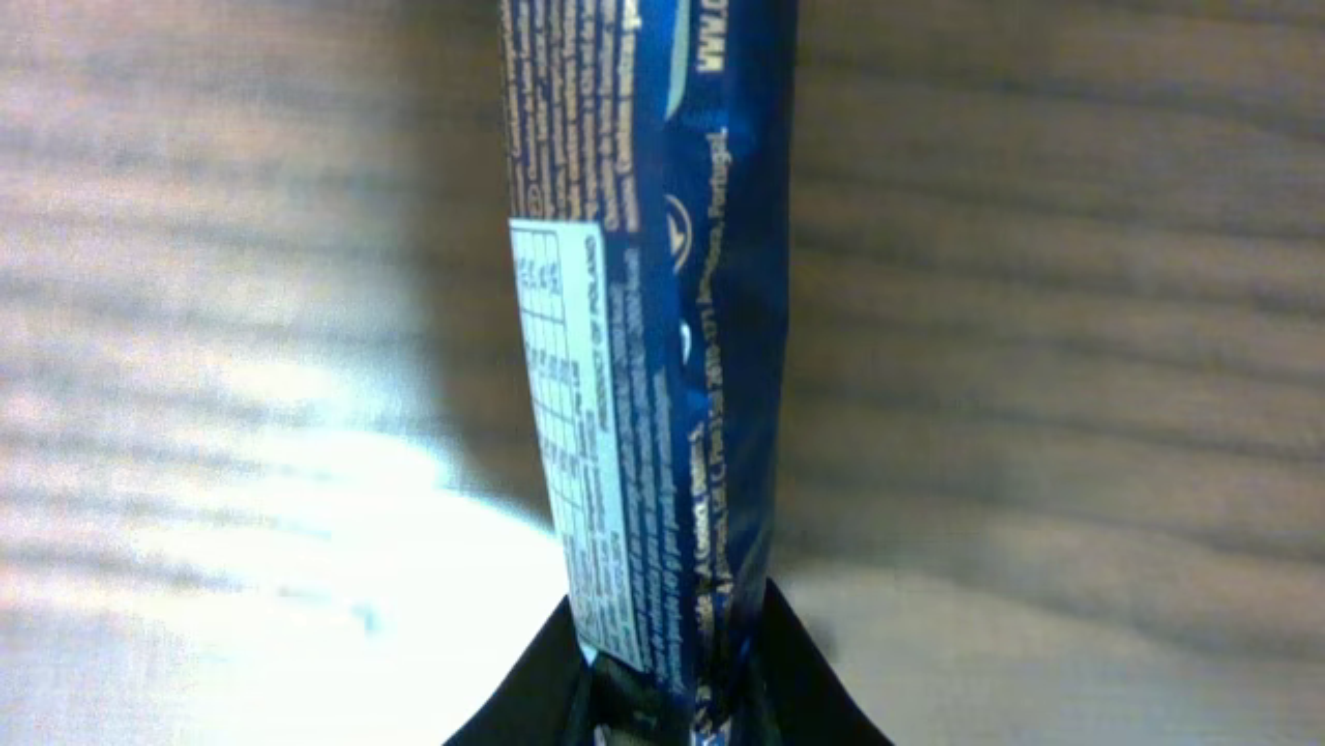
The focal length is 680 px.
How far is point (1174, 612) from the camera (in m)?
0.109
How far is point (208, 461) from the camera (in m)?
0.095
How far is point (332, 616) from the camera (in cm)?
10.6
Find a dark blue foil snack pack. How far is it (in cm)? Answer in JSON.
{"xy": [663, 311], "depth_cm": 5.3}
